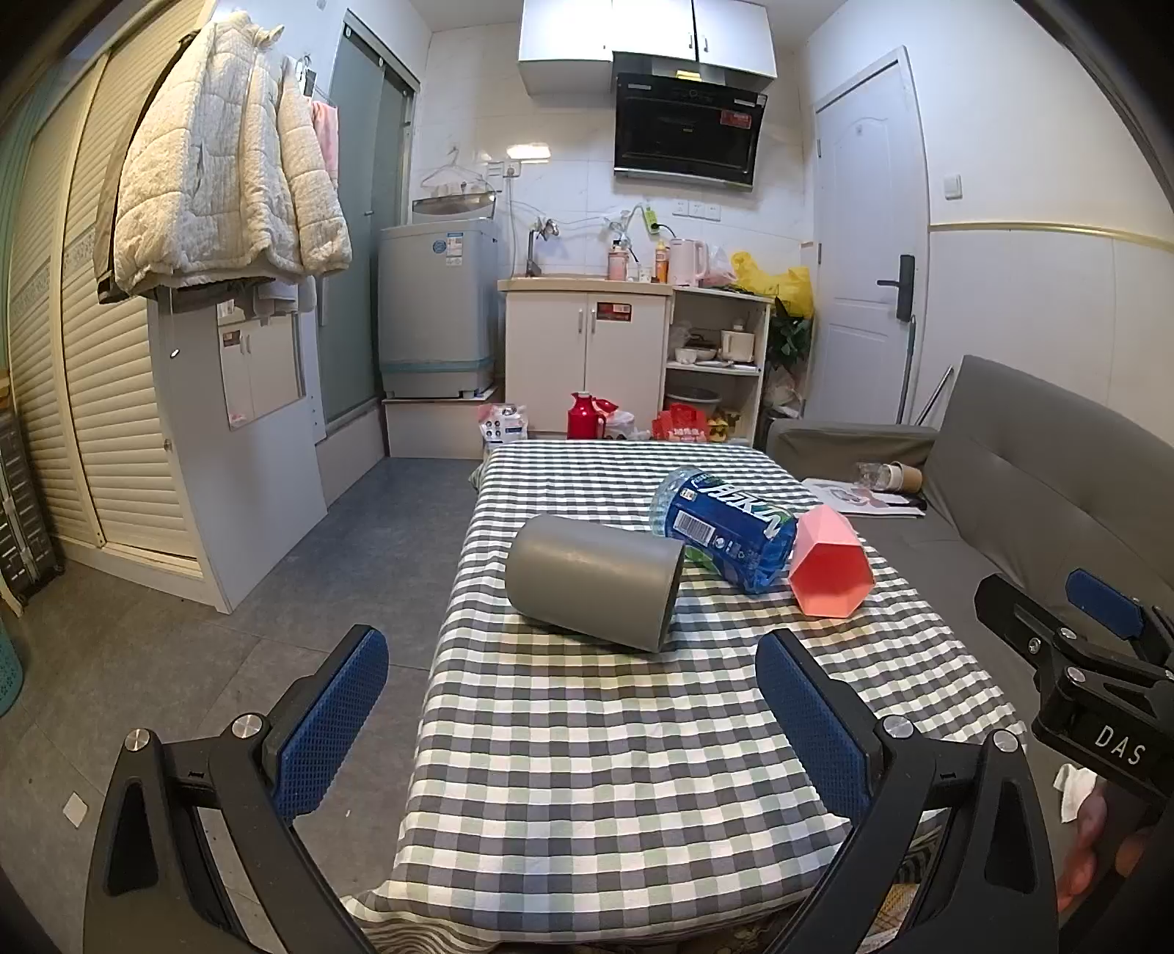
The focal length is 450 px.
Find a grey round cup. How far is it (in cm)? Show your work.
Position in the image: (596, 591)
Edges: (507, 557), (676, 598)
Size in pixels = √((676 - 507)² + (598 - 557)²) = 174 px
Actual size ≈ 10.4 cm
Distance = focal length · actual size / size in pixels = 450 · 10.4 / 174 = 26.9 cm
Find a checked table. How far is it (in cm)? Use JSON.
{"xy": [624, 749], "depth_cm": 20.7}
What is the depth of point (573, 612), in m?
0.262
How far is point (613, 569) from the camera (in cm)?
25.3
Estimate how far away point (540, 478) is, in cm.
52.0
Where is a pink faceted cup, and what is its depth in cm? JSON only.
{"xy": [831, 562], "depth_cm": 28.7}
